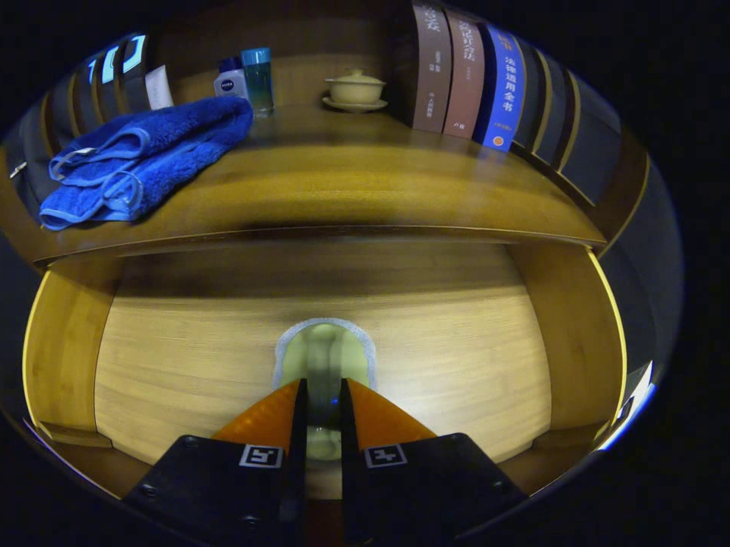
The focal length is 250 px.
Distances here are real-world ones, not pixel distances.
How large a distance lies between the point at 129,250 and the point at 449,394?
9.63 inches

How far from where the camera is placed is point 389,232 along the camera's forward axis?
111mm

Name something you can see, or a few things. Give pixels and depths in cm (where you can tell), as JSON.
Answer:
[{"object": "saucer", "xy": [355, 106], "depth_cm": 24.4}, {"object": "open drawer", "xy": [61, 342]}, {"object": "blue towel", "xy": [144, 159], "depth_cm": 9.5}, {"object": "countertop", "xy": [350, 182], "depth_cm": 13.0}]

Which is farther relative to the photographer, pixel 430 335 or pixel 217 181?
pixel 430 335

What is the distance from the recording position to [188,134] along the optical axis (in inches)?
4.69

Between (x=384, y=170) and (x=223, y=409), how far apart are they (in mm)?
224

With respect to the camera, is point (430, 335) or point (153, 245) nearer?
point (153, 245)

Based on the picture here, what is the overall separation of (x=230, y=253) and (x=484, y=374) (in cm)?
26.6

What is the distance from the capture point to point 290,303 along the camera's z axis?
7.70 inches

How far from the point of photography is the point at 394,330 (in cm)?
19.3

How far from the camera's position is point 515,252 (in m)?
0.245

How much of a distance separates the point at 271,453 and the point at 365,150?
0.204 m

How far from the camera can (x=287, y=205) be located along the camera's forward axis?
0.113 m

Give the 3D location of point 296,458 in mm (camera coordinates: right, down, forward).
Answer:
(-19, 71, 58)

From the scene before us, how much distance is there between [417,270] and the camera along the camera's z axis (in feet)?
0.745

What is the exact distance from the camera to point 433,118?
0.211 m

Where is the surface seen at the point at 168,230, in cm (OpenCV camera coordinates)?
(-9.9, -2.7, 9.6)

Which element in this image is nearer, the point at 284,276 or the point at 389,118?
the point at 284,276
